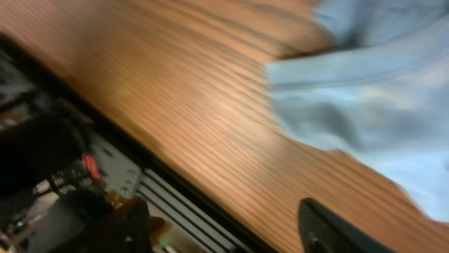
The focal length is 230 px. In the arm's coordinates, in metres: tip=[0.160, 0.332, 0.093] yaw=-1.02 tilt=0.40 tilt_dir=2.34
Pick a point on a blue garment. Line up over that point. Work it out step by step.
Blue garment: pixel (360, 95)
Going straight down, the gripper lands at: (273, 110)
Error right in the picture ≈ 0.055 m
Error up in the picture ≈ 0.021 m
Picture right, in the arm's axes = (cos(yaw), sin(yaw)) = (cos(-1.02), sin(-1.02)) = (0.523, -0.852)
Picture up, in the arm's axes = (-sin(yaw), cos(yaw)) = (0.852, 0.523)
Move = error right × picture right + error up × picture up = 0.055 × (0.523, -0.852) + 0.021 × (0.852, 0.523) = (0.047, -0.036) m
New position = tip + move = (0.160, 0.332) + (0.047, -0.036) = (0.207, 0.296) m
Distance to move = √(0.047² + (-0.036)²) = 0.059 m
Lined up already (within 0.02 m)? 0.059 ≥ 0.02, so no
